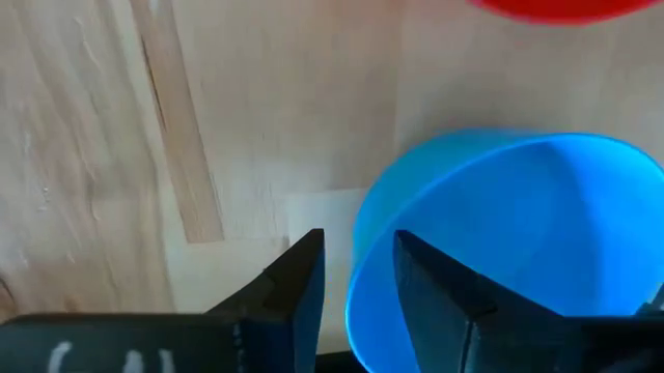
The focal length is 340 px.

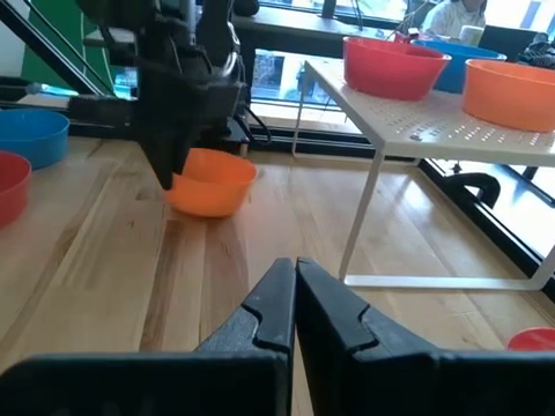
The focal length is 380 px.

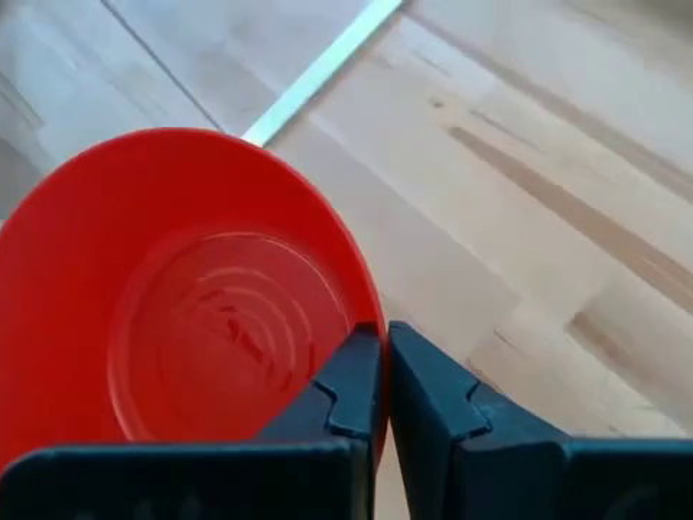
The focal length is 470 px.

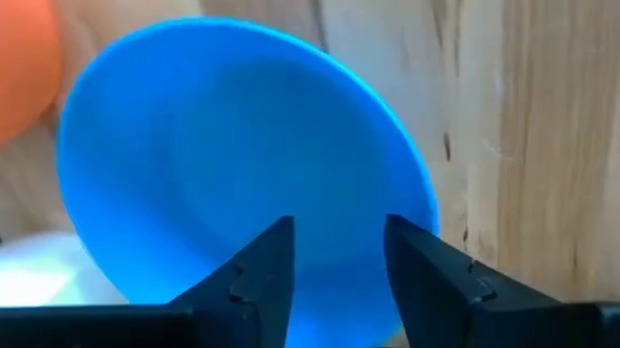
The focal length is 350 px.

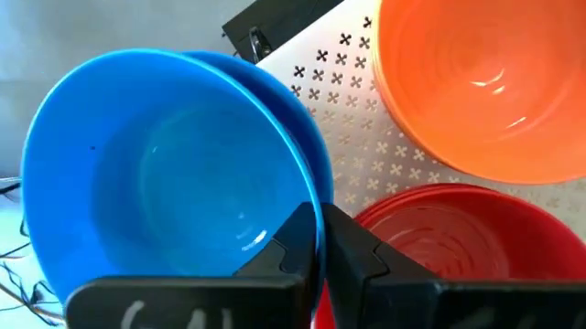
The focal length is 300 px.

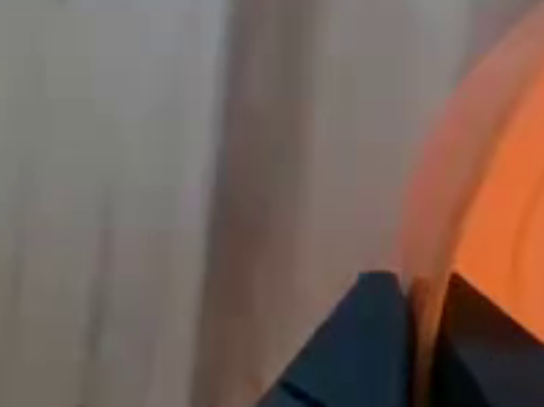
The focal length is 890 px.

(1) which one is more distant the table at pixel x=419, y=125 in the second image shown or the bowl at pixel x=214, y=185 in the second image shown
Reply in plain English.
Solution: The bowl is the farther one.
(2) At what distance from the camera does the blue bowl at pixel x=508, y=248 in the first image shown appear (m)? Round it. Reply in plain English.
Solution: Looks like 0.17 meters.
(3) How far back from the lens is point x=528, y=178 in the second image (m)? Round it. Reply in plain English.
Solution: It's about 2.82 meters away.
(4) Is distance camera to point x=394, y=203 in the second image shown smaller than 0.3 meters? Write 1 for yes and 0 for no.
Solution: 0
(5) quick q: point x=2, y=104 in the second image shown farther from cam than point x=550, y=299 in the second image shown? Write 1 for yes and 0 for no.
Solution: 1
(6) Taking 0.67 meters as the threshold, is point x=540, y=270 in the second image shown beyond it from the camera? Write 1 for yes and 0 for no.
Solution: 0
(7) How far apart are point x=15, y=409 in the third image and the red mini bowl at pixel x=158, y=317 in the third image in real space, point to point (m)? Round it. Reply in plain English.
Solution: Around 0.05 meters.
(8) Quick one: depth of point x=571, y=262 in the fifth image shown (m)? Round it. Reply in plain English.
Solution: Looks like 0.13 meters.
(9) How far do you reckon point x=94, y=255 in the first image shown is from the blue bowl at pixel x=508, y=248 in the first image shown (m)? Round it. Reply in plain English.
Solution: Roughly 0.19 meters in a straight line.
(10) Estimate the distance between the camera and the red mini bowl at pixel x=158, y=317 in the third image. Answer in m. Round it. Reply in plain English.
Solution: Somewhere near 0.15 meters.
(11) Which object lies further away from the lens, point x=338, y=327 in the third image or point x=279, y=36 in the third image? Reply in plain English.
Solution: Point x=279, y=36 in the third image, I'd say.
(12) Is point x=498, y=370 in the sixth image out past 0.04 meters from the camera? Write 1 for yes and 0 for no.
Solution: 1
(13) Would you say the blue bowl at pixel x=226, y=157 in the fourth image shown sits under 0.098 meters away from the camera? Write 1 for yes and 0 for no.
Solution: 0
